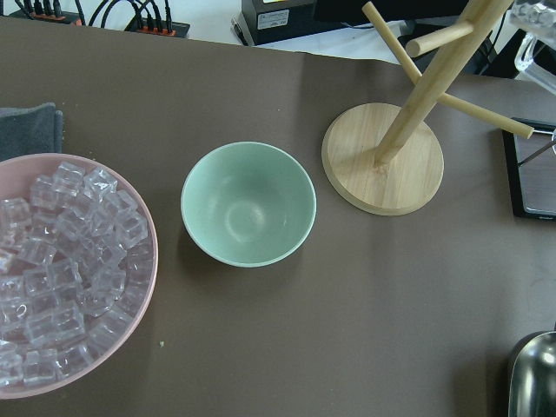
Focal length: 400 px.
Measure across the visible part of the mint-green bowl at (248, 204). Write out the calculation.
True size ≈ 13.5 cm
Edges: (180, 205), (316, 205)
Size in the image = 316 - 180 = 136 px
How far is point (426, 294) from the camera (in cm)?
44.2
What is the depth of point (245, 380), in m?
0.394
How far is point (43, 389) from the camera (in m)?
0.294
